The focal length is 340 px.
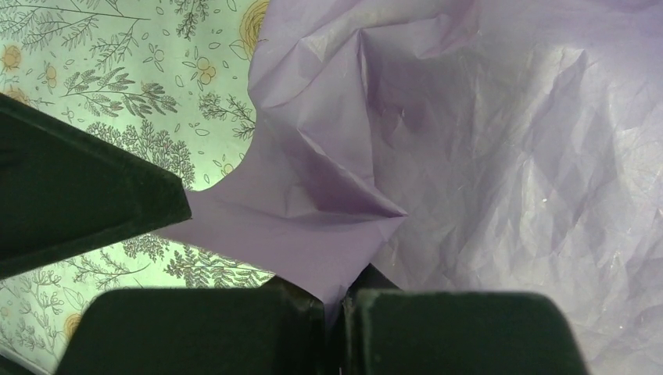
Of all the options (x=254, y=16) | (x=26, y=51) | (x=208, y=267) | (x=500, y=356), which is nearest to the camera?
(x=500, y=356)

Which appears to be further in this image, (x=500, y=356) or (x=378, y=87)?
(x=378, y=87)

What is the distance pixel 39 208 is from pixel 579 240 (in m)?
0.22

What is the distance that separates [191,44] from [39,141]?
6.98 inches

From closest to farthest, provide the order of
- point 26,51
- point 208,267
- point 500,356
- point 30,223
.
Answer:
point 500,356, point 30,223, point 208,267, point 26,51

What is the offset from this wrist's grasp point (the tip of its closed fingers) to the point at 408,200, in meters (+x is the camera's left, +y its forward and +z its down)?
(-0.042, 0.041, -0.013)

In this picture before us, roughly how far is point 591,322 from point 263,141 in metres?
0.20

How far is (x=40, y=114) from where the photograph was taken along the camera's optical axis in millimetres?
76

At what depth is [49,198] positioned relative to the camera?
75 millimetres

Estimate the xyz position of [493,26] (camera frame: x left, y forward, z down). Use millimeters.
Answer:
(-79, 167, -82)

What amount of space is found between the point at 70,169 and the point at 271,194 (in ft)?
0.29

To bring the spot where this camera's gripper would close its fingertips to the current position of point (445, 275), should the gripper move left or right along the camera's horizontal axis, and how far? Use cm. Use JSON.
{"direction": "right", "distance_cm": 6.3}

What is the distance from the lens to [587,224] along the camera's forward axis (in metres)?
0.17

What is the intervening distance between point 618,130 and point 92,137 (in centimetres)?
21.2

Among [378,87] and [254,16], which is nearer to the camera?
[378,87]

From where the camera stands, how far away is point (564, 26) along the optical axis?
0.16m

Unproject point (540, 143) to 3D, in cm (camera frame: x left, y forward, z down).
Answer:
(-10.5, 17.0, -2.4)

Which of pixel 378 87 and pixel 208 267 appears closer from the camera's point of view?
pixel 378 87

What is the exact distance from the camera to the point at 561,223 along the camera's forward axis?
6.81 inches

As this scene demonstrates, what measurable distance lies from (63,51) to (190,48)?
4.63 inches

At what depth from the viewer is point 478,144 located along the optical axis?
0.18m

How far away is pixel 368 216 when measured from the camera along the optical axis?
0.464 ft

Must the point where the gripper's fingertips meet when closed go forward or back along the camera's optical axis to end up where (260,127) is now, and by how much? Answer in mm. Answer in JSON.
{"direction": "forward", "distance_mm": 26}

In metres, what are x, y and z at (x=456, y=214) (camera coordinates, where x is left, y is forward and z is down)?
(-0.067, 0.186, 0.013)

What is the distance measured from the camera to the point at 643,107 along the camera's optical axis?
0.16 m

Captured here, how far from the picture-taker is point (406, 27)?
0.18m

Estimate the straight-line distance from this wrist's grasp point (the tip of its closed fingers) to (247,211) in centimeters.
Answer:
4.1
